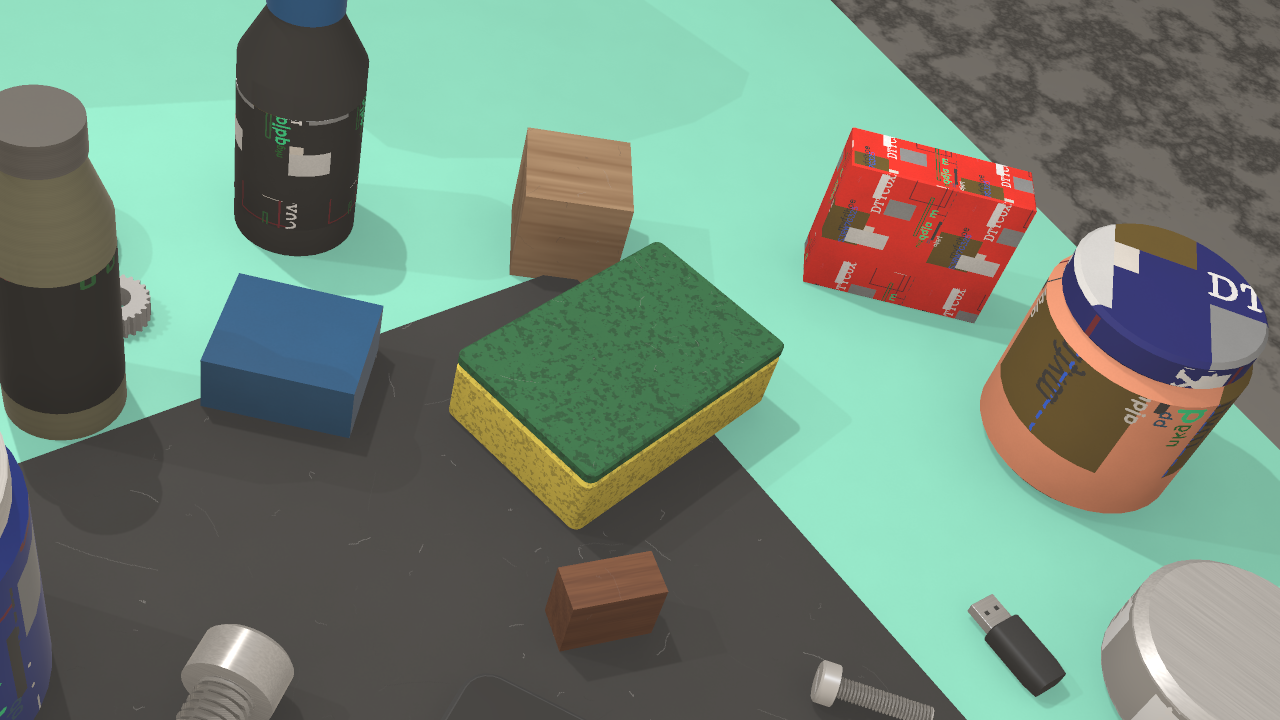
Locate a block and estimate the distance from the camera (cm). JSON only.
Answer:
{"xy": [570, 205], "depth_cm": 59.2}

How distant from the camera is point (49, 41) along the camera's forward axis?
658 millimetres

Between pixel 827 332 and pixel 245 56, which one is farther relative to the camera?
pixel 827 332

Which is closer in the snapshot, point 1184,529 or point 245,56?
point 245,56

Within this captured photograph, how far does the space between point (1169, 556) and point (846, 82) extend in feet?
1.051

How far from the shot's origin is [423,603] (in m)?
0.496

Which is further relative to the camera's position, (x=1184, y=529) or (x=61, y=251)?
(x=1184, y=529)

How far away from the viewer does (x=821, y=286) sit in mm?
660

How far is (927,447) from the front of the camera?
605 mm

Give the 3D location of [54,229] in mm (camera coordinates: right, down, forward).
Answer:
(-184, -41, 443)

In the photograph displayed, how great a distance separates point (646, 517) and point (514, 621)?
72 millimetres

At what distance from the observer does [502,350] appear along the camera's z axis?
1.759 ft

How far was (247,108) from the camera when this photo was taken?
0.552m

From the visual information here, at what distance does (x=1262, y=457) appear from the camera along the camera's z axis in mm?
647

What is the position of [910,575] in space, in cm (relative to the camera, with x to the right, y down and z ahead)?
(10.6, 8.5, 55.5)

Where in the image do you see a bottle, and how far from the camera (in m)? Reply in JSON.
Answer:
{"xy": [56, 271], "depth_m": 0.452}

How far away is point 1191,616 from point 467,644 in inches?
10.54

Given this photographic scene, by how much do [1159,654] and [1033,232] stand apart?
0.902 ft

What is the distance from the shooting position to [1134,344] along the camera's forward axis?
53.4cm
